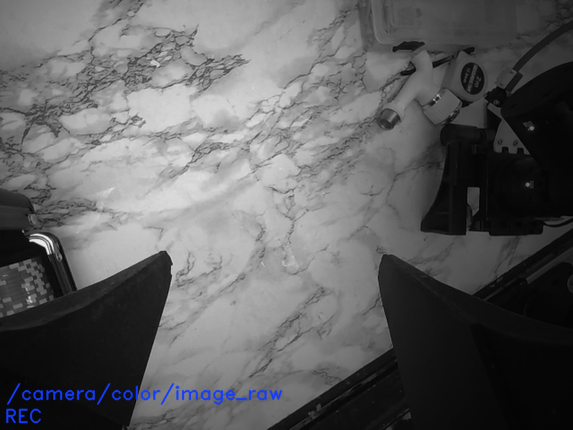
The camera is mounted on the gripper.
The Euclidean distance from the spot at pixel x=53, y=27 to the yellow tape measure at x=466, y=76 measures 17.7in.
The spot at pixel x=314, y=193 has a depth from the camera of 15.6in.
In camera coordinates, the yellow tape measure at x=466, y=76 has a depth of 17.2in.
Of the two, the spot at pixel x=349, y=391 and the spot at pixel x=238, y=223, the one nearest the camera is the spot at pixel x=238, y=223.
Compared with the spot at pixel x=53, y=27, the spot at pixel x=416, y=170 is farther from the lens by 5.5in.
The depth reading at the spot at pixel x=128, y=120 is 12.9in.
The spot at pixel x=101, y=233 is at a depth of 12.7in.
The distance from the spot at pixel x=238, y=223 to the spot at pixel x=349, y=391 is 9.8in.
